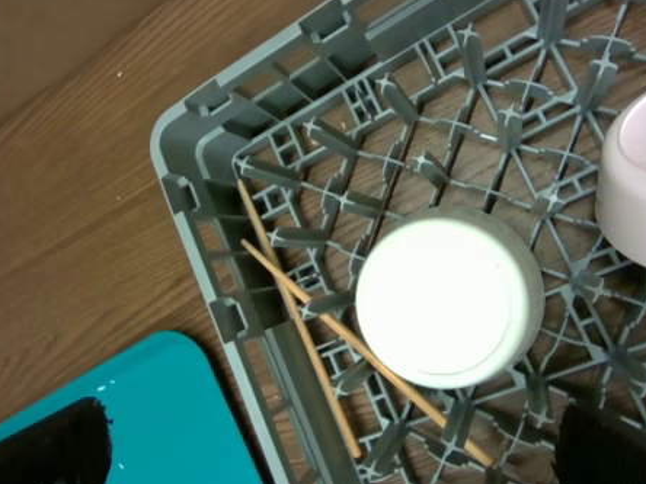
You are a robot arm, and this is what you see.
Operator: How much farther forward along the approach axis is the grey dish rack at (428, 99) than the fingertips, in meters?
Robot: 0.303m forward.
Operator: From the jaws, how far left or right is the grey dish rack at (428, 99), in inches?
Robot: Best guess: 2.8in right.
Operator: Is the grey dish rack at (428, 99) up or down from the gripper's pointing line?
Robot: Move the gripper up.
